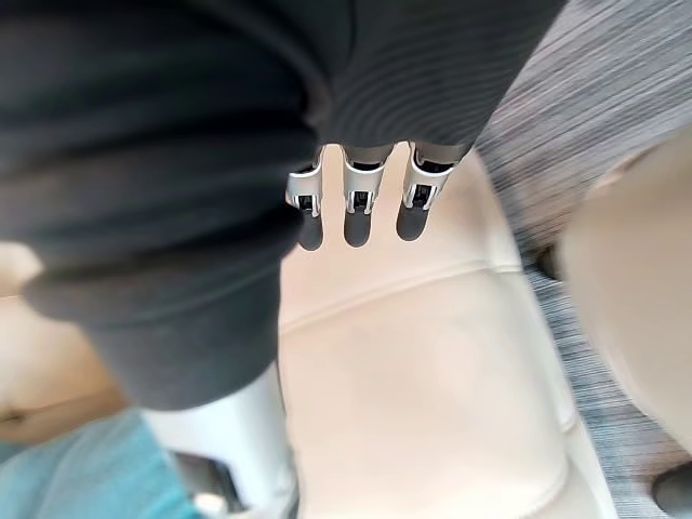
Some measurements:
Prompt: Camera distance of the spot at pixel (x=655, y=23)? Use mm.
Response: 464 millimetres

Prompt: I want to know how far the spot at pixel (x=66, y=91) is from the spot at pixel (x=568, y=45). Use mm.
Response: 721 millimetres

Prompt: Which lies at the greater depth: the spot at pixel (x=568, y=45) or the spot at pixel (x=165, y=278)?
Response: the spot at pixel (x=568, y=45)

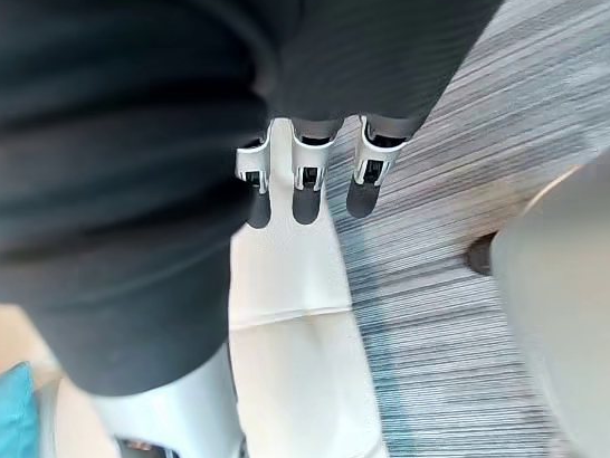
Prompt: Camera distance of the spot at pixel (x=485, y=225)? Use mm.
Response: 572 millimetres

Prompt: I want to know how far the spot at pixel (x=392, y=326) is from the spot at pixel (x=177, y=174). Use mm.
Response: 628 millimetres

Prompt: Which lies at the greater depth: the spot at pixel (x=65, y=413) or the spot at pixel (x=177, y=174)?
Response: the spot at pixel (x=65, y=413)

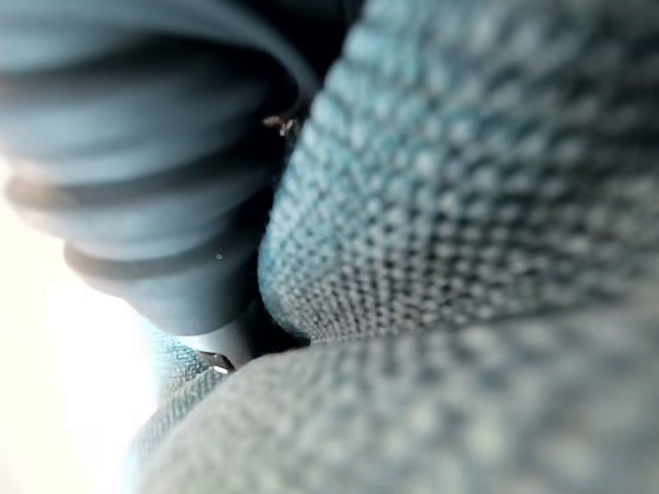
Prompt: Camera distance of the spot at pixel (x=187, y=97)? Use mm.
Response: 44 millimetres

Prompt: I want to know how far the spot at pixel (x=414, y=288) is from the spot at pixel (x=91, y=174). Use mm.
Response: 56 millimetres

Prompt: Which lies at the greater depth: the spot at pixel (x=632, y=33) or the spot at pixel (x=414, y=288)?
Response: the spot at pixel (x=414, y=288)

